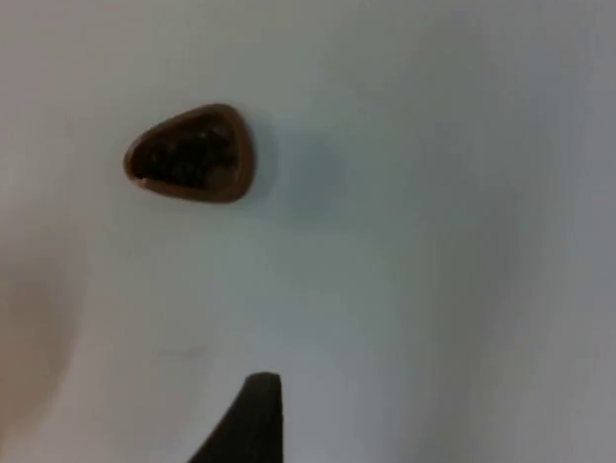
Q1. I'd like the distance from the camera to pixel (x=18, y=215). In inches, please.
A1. approx. 18.0 inches

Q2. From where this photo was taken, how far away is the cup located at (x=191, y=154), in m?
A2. approx. 0.441 metres

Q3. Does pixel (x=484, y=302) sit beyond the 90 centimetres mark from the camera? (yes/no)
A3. no

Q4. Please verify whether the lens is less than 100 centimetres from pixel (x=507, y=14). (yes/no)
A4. yes

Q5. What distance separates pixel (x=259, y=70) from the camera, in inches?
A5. approx. 18.6 inches

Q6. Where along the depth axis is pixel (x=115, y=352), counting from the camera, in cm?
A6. approx. 43.2 centimetres

